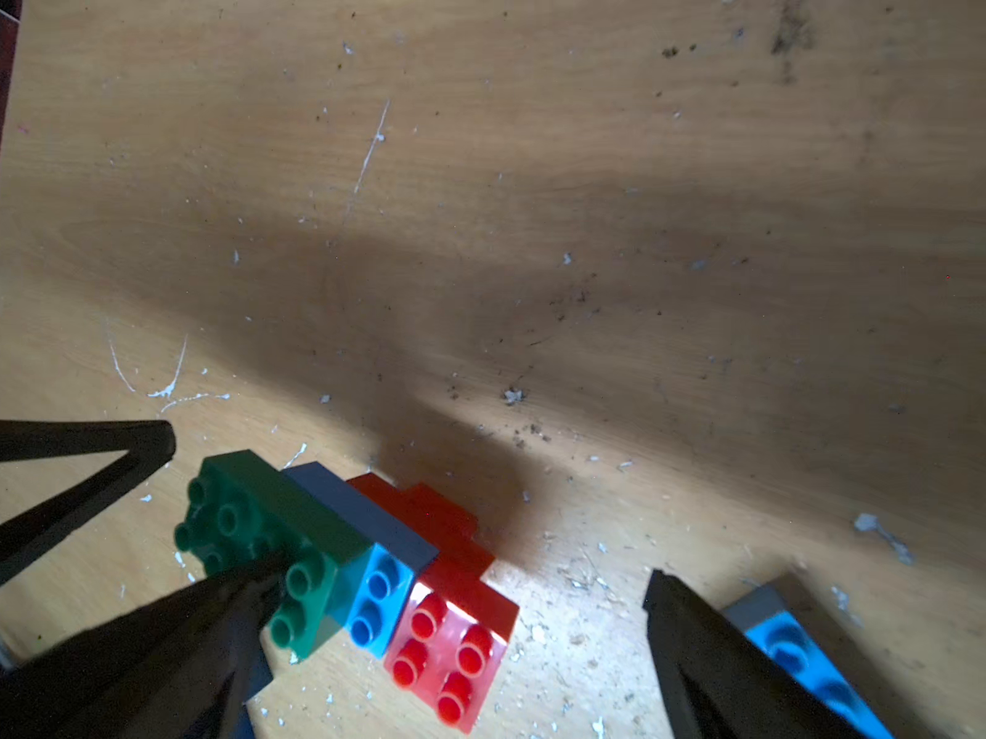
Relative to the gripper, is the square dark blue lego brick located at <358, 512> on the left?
Yep
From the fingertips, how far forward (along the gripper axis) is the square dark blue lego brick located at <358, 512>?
0.039 metres
